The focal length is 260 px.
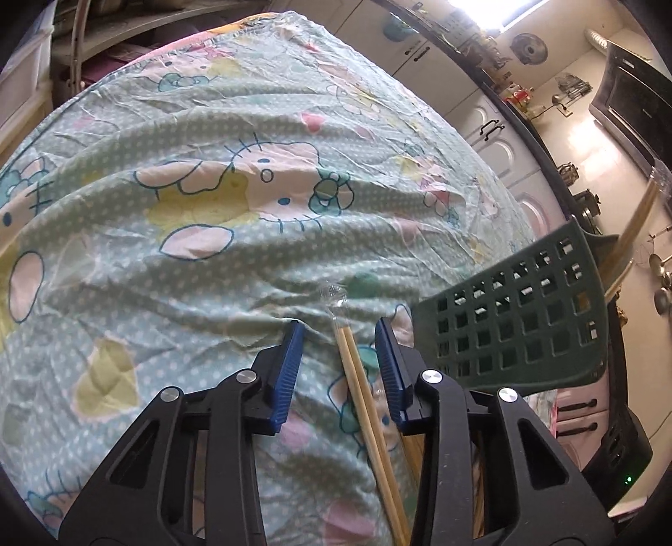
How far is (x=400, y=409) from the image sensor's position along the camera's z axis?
0.069 metres

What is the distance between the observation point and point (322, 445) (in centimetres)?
10.1

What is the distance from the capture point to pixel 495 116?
915mm

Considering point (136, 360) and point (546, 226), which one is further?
point (546, 226)

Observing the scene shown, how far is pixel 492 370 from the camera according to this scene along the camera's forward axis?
0.104 meters

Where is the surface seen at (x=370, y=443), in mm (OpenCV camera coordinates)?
(18, 92, 112)

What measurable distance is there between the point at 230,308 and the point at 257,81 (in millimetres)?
194

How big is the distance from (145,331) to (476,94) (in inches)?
66.27

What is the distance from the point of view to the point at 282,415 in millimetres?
74

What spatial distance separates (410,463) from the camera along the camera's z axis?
0.121 meters

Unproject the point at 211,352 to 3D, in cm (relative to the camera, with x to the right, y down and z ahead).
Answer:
(-5.1, 3.5, 9.4)

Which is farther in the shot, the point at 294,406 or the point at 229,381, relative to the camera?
the point at 294,406

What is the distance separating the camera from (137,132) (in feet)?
0.330

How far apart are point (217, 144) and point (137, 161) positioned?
0.049 m

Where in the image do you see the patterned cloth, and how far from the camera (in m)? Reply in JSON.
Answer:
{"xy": [209, 189], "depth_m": 0.117}

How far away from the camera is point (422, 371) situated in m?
0.080

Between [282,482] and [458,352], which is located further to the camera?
[458,352]

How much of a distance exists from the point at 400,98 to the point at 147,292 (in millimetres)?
418
